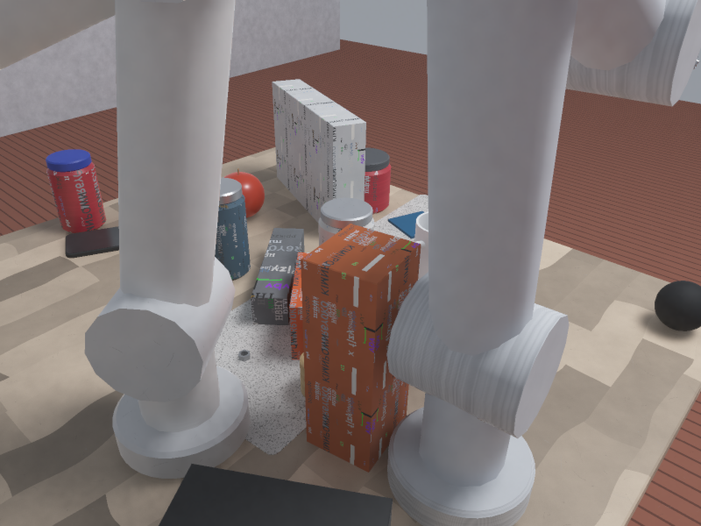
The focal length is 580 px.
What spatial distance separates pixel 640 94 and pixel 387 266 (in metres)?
0.241

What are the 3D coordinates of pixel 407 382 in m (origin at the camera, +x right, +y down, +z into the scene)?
(0.047, 0.098, 0.479)

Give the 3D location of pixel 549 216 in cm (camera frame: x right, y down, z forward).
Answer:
(92.3, -21.7, 270.8)

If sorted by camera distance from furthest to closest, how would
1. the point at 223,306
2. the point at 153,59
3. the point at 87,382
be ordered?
1. the point at 87,382
2. the point at 223,306
3. the point at 153,59

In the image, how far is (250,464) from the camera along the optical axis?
0.557 meters

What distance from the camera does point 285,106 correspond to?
103.0 centimetres

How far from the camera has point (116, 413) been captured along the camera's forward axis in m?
0.564

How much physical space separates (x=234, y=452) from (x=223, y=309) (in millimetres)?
147

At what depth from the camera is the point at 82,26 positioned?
0.409 meters

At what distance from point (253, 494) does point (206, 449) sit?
0.354ft

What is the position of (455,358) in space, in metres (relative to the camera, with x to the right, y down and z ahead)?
(0.076, 0.069, 0.426)

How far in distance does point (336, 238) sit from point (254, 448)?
23.0 cm

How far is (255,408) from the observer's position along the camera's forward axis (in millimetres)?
620

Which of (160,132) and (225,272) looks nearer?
(160,132)

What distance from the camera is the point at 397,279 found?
1.559 feet

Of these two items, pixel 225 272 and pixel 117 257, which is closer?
pixel 225 272

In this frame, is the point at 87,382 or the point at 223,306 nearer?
the point at 223,306

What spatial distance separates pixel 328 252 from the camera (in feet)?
1.590

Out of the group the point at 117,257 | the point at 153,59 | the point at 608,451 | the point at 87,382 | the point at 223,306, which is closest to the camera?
the point at 153,59

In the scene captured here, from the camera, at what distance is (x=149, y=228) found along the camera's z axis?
0.434 m

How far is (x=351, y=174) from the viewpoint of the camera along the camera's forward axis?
0.901 metres

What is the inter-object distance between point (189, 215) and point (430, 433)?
26.5 centimetres

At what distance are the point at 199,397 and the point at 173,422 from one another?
33 millimetres
